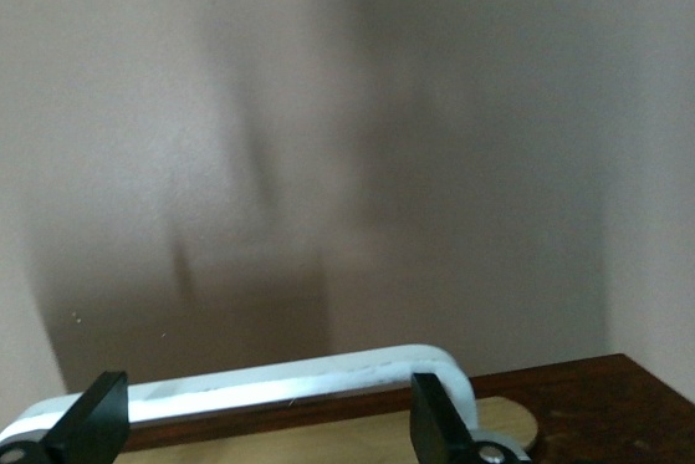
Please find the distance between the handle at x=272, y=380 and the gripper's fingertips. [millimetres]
Around 5 millimetres to the handle at x=272, y=380.
